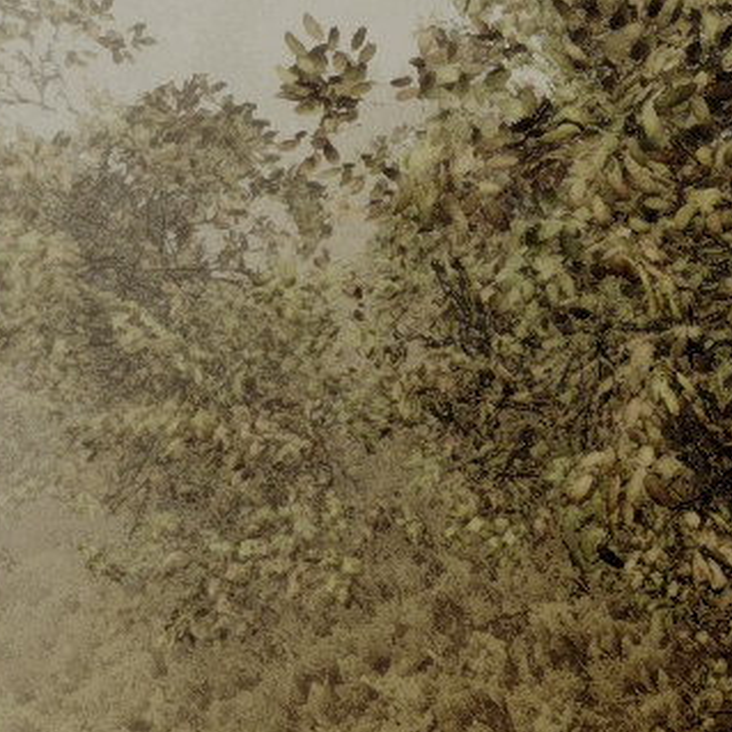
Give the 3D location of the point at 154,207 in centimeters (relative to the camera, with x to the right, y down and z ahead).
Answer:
(-238, -187, 853)

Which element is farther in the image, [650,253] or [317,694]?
[317,694]

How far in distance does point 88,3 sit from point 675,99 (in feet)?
16.5

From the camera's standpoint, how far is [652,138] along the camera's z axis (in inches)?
87.4

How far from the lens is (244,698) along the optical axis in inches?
319

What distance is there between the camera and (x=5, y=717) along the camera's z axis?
10.1m

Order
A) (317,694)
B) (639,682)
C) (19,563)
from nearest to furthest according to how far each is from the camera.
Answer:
(639,682), (317,694), (19,563)

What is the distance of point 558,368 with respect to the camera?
4634mm

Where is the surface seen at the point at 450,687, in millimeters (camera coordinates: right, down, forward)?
(871, 2974, 7627)

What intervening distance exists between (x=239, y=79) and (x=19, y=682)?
2442 cm

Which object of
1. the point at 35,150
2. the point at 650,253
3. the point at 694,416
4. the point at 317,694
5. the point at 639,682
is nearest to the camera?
the point at 650,253

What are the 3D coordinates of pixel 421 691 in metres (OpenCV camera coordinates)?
(0.60, 3.06, 7.79)

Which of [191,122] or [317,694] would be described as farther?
[317,694]

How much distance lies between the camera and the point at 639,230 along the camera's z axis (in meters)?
3.30

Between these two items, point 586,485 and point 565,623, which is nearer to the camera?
point 586,485

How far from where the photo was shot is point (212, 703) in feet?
29.0

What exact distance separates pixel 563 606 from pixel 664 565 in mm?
3076

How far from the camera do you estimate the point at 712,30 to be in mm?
3123

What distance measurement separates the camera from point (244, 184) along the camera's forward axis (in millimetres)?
18810

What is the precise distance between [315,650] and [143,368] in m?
3.69

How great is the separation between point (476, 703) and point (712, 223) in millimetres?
5833

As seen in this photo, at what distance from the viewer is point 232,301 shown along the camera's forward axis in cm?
756

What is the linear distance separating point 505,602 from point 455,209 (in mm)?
6115
